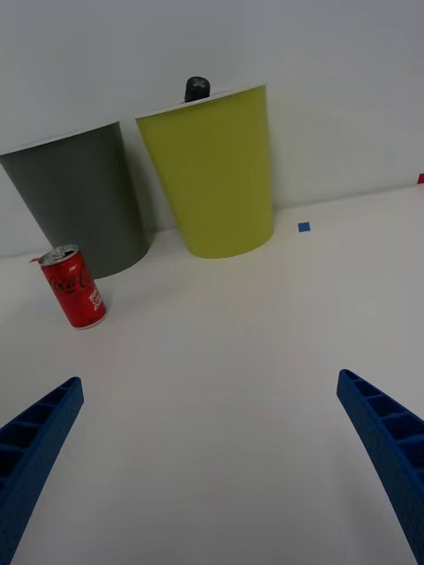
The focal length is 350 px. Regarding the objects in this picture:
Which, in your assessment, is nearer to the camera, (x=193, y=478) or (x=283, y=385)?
(x=193, y=478)

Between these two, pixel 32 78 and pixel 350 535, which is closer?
pixel 350 535

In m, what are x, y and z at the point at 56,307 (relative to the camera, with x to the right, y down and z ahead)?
(-0.242, 0.038, 0.543)

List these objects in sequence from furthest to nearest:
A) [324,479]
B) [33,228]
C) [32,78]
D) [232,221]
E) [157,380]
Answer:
[33,228], [32,78], [232,221], [157,380], [324,479]

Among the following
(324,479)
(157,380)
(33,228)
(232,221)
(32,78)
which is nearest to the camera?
(324,479)

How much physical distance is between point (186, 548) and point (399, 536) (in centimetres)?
13.0

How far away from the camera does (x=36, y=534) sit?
24.9cm

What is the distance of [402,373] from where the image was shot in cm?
29.5

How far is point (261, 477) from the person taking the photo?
24.8 centimetres

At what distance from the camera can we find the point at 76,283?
0.437 m

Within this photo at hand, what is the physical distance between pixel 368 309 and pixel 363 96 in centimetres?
39.8

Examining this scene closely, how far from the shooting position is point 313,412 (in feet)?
0.930

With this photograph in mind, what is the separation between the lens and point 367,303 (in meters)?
0.384

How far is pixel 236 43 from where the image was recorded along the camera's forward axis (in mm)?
541

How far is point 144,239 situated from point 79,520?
1.554 ft

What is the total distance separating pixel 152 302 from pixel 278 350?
209 mm

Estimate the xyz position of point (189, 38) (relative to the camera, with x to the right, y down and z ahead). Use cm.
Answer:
(-3.4, -38.8, 54.2)

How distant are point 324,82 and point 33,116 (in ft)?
1.680

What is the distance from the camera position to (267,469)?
0.827 feet

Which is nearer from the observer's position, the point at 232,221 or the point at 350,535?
the point at 350,535

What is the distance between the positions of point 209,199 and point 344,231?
21.9 cm

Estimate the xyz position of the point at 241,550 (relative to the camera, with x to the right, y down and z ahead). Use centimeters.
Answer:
(1.9, 16.6, 21.3)

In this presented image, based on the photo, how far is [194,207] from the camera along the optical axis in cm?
51.7
